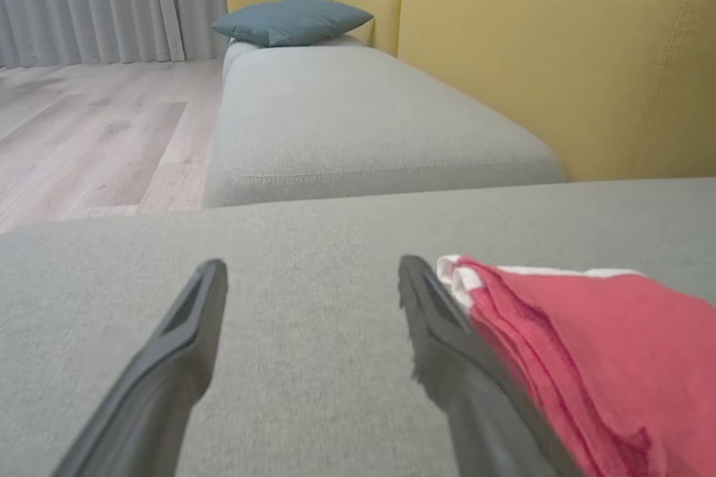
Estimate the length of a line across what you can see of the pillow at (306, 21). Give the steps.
True size ≈ 61.6 cm
Edge pixels: (215, 21), (366, 21)
Size in pixels = 366 − 215 = 151 px
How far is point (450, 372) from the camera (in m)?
0.079
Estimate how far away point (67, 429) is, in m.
0.224
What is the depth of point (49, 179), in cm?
145.4
